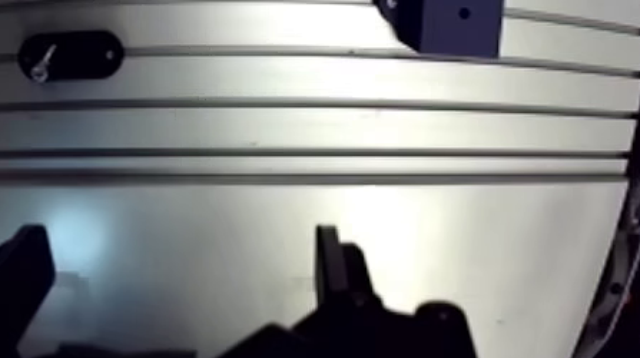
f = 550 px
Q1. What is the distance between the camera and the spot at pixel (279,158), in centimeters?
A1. I'd say 54.0 cm.

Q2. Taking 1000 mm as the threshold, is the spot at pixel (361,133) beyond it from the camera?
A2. No

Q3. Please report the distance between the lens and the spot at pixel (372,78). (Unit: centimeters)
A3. About 51.9 cm from the camera.

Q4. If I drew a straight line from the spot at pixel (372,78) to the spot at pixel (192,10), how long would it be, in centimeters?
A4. Just about 18.1 cm.

